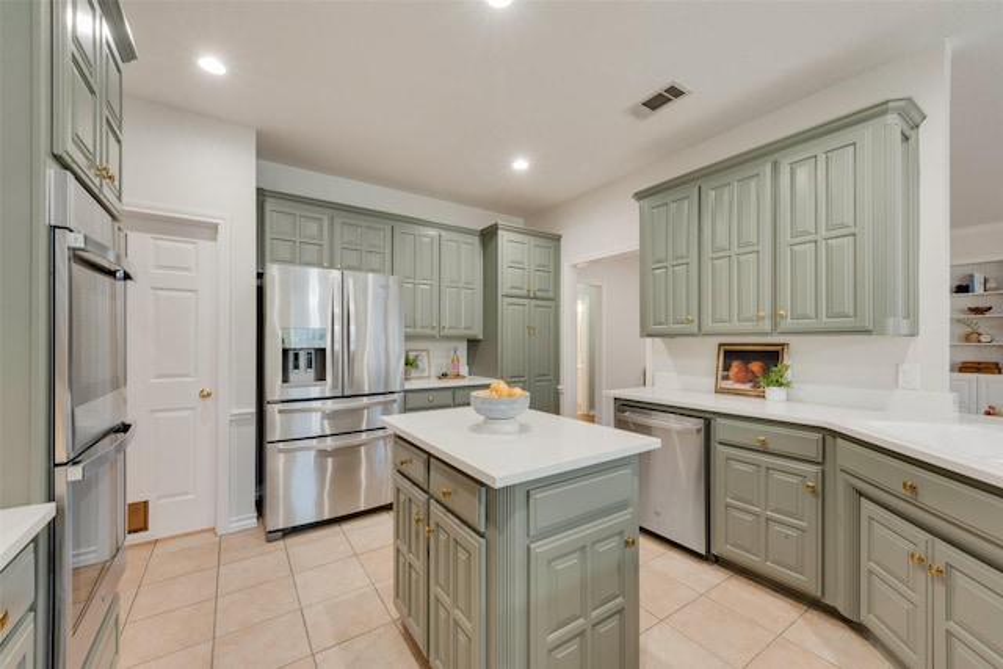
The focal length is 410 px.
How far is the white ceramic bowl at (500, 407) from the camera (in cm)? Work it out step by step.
Edges: (470, 404), (529, 406)
Physical size: about 23.8 cm
Apparent size = sqrt((529 - 470)^2 + (406 - 404)^2) = 59 px
Depth = focal length * physical size / apparent size = 410 * 23.8 / 59 = 165.4 cm
